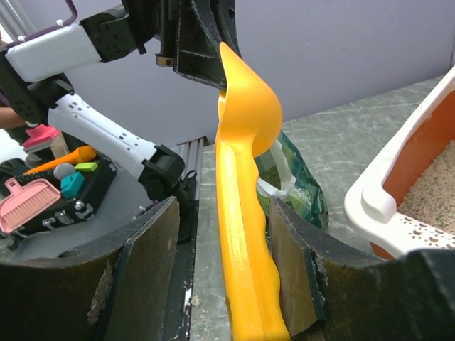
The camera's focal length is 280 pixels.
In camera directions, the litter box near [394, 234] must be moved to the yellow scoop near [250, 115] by 0.170 meters to the left, 0.106 meters up and 0.139 meters back.
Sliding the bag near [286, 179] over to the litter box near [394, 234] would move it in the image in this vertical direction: down.
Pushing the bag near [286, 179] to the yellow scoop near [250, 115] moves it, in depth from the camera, closer
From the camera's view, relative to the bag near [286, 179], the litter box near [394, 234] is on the right.
